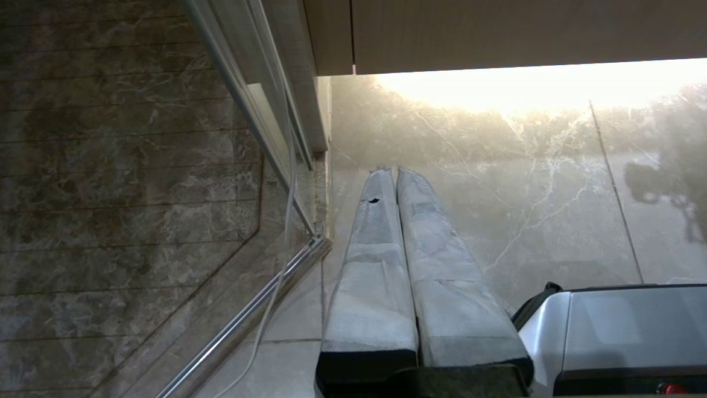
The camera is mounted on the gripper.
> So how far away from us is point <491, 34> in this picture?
Point <491, 34> sits about 0.558 m away.
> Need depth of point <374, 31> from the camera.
Close to 0.543 m.
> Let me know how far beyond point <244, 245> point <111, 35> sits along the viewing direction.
It's 0.174 m farther away.
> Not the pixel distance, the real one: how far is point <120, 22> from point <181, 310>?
0.674 m
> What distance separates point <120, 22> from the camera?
It's 0.892 m away.
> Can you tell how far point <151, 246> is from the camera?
I'd say 0.700 m.
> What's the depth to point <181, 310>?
Somewhere near 0.660 m.
